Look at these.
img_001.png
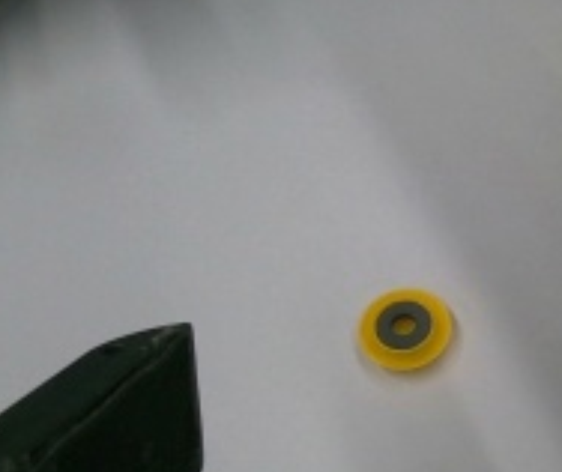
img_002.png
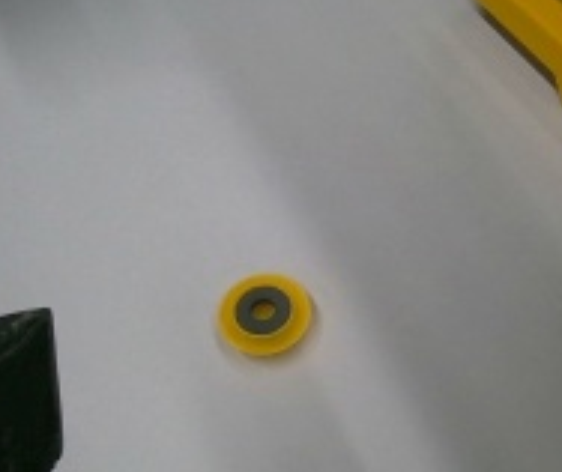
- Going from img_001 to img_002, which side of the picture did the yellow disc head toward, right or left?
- Left.
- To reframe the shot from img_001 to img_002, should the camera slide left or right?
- Right.
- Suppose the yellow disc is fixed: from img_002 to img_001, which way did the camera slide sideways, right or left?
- Left.
